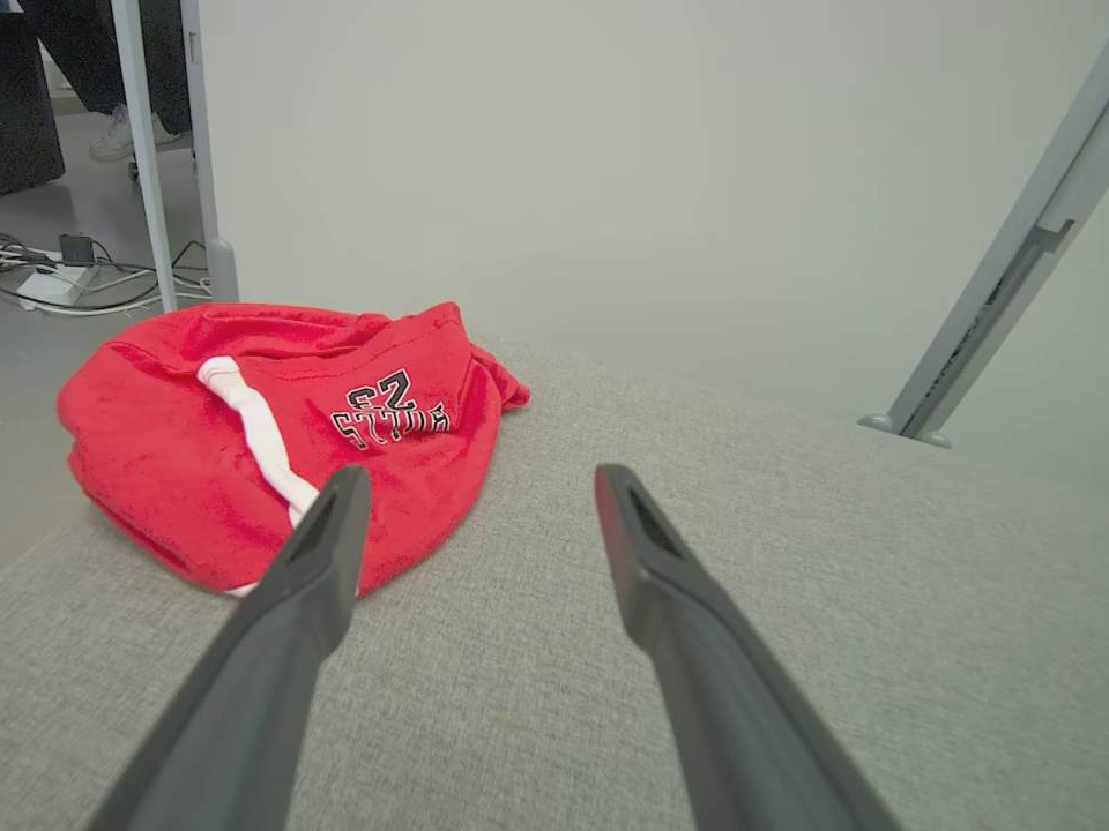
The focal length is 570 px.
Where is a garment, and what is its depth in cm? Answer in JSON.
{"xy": [242, 396], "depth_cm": 27.2}
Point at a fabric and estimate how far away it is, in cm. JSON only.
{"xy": [990, 615], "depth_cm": 24.6}
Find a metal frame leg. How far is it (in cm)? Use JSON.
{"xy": [154, 217], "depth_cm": 105.4}
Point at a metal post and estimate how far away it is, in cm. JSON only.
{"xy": [1099, 105], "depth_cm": 50.6}
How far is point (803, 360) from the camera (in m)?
0.721
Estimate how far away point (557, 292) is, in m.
0.774
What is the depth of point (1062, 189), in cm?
54.9
